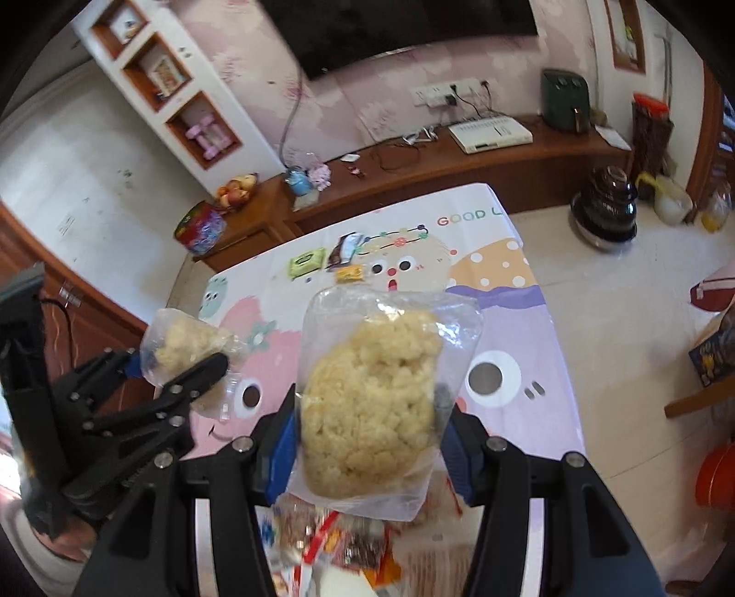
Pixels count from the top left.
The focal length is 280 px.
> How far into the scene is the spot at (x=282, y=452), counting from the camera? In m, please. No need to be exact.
Roughly 0.08 m
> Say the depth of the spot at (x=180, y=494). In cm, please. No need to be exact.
Roughly 6 cm
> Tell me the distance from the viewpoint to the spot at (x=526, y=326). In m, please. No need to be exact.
Roughly 0.30 m
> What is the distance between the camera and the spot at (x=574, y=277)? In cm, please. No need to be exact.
Roughly 92 cm
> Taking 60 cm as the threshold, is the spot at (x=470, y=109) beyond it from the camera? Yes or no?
Yes
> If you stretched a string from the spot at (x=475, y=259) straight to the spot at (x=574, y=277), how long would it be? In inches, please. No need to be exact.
Roughly 35 in
